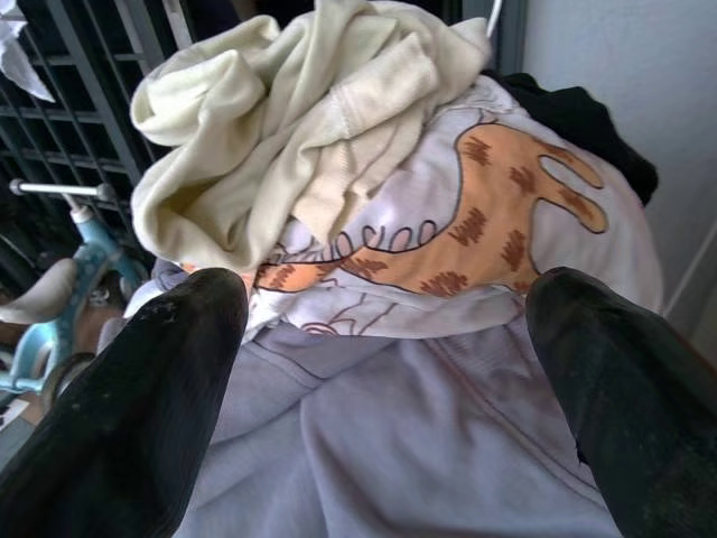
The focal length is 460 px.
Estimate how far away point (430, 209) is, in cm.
19.0
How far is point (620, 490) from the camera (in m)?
0.071
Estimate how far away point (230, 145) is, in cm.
19.5
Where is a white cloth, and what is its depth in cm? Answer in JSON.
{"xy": [586, 224], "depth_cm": 20.7}
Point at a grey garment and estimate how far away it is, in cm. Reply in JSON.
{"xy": [347, 436], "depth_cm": 18.6}
